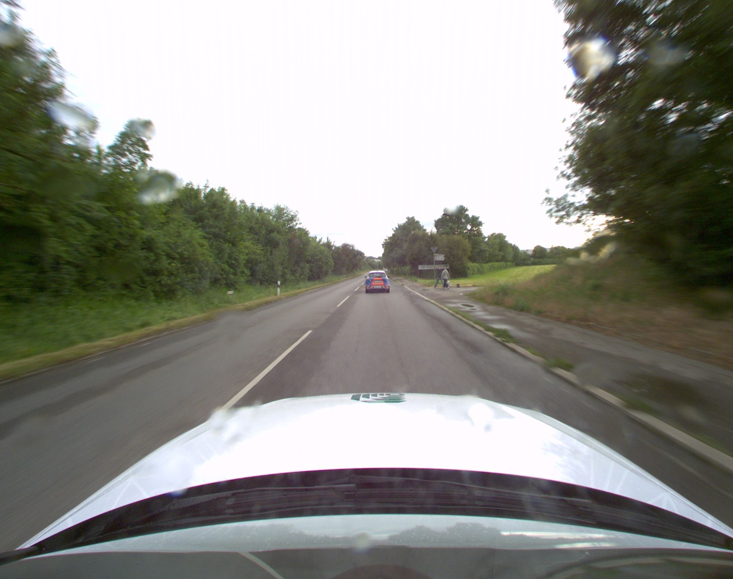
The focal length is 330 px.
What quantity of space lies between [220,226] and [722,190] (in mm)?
23233

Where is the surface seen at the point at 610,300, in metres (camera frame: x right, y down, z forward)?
(6.23, 0.26, 8.25)

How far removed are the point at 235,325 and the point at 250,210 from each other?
3216cm

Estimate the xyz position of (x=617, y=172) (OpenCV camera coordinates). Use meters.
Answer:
(5.87, -2.70, 7.37)

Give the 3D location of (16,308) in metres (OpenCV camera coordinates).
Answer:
(-10.31, 0.54, 9.93)

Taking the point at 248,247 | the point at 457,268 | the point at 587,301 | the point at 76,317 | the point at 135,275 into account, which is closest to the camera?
the point at 587,301

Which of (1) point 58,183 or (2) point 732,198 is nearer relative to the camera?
(2) point 732,198

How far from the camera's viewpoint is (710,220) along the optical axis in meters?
5.55

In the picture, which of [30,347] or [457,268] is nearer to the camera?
[30,347]

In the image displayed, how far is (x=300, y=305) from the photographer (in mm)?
15833

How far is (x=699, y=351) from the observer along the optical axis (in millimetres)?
5013

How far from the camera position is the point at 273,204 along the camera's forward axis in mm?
40001

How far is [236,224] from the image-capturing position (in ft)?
78.0

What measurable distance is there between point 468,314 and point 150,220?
14.6m

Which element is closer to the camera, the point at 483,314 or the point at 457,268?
the point at 483,314

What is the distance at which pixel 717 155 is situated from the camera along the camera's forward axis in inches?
223

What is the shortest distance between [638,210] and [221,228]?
22569 millimetres

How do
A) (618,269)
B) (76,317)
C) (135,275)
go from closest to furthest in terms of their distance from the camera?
(618,269) < (76,317) < (135,275)

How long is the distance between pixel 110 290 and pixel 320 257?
34.7m

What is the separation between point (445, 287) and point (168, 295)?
18573 millimetres

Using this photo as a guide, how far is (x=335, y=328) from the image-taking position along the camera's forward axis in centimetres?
869

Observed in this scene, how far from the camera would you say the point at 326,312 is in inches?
486

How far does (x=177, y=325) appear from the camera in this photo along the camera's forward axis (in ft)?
33.5
